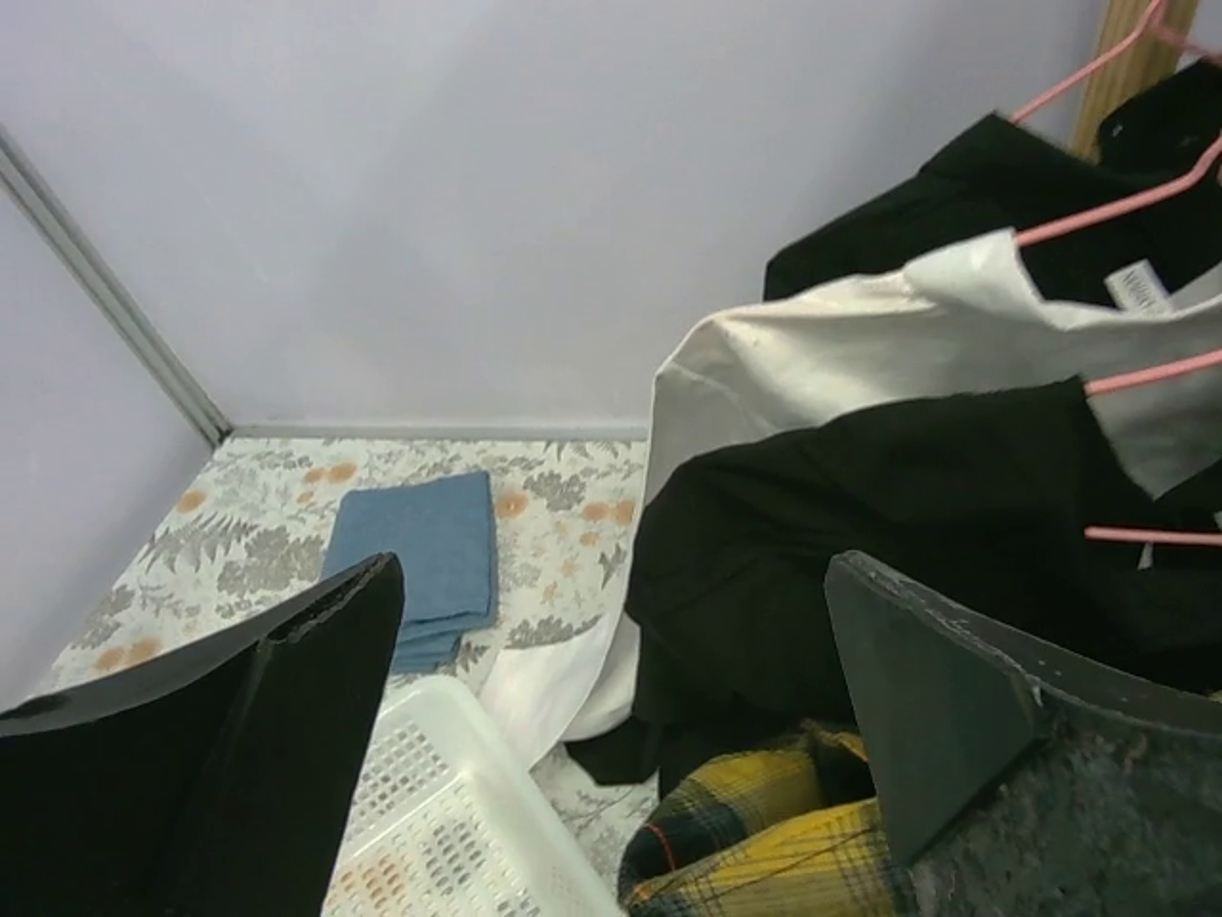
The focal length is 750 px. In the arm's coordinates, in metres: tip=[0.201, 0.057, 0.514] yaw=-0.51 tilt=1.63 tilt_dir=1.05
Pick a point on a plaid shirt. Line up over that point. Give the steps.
Plaid shirt: pixel (770, 831)
Spot straight below the gripper: (704, 838)
Gap right in the picture ≈ 0.024 m
Gap up in the picture ≈ -0.015 m
Picture right, in the arm's axes = (cos(yaw), sin(yaw)) = (cos(-0.51), sin(-0.51)) = (0.873, -0.488)
Picture up, in the arm's axes = (-sin(yaw), cos(yaw)) = (0.488, 0.873)
Move = gap right × picture right + gap up × picture up = 0.024 × (0.873, -0.488) + (-0.015) × (0.488, 0.873) = (0.014, -0.025) m
Goal = tip + move = (0.201, 0.057) + (0.014, -0.025) = (0.215, 0.032) m
Length of the move = √(0.014² + (-0.025)²) = 0.029 m
Lined up before moving (within 0.02 m)? 0.029 ≥ 0.02, so no
